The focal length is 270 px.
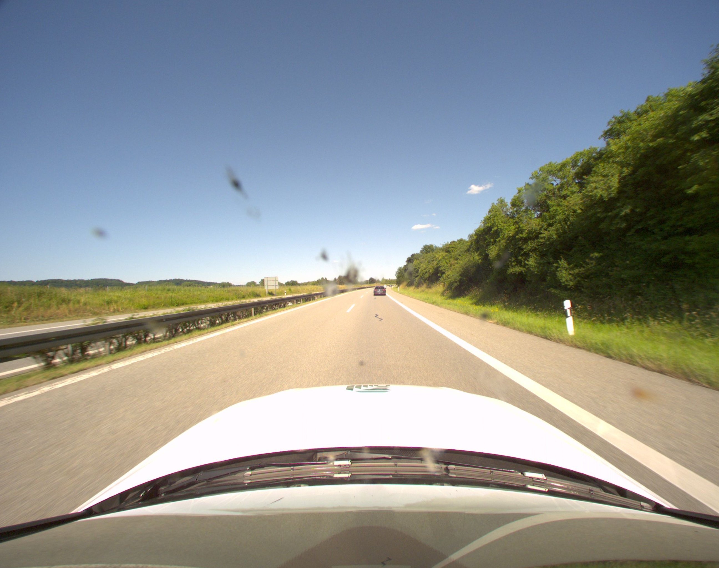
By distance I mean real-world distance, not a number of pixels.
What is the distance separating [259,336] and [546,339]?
26.6ft

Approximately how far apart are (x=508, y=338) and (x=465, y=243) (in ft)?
101

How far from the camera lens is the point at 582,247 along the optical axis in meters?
12.0

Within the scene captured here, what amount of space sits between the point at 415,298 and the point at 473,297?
7.50 meters

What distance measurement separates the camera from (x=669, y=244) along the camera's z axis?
827cm

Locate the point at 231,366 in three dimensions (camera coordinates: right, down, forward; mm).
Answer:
(-2538, 1584, 5120)

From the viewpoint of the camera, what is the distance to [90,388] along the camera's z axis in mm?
4112

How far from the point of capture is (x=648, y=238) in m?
8.73

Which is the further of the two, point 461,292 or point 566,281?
point 461,292

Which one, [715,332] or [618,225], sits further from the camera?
[618,225]

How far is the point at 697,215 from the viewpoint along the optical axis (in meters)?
7.38

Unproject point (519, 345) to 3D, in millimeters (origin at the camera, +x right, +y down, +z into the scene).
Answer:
(3808, 1530, 6592)

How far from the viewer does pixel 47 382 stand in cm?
440

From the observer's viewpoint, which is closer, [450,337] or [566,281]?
[450,337]

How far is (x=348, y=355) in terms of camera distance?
587 cm

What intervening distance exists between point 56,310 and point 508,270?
104 feet

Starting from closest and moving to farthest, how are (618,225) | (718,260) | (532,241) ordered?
(718,260) < (618,225) < (532,241)

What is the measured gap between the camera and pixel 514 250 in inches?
587

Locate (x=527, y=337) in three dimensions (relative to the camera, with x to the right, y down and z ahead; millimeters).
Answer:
(4571, 1518, 7535)

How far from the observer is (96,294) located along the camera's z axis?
26412 mm

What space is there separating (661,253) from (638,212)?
4.97ft

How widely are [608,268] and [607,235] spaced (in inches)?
63.4

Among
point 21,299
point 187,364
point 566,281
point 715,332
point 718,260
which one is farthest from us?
point 21,299
